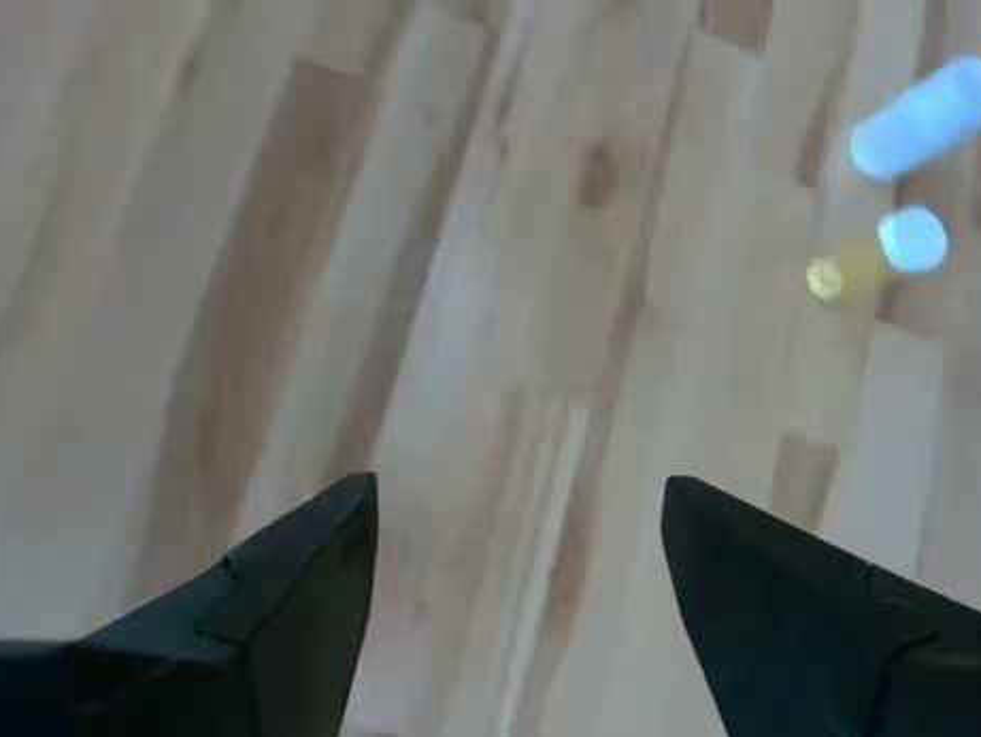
**Question:** Splitting the photo down the middle, which half would be wrong to throw away if the white cap @ column 913, row 235 is needed, right or left?
**Answer:** Right

**Question:** To bring the white cap @ column 913, row 235 within the gripper's grasp, should the gripper travel toward the camera image's right side?
**Answer:** Yes

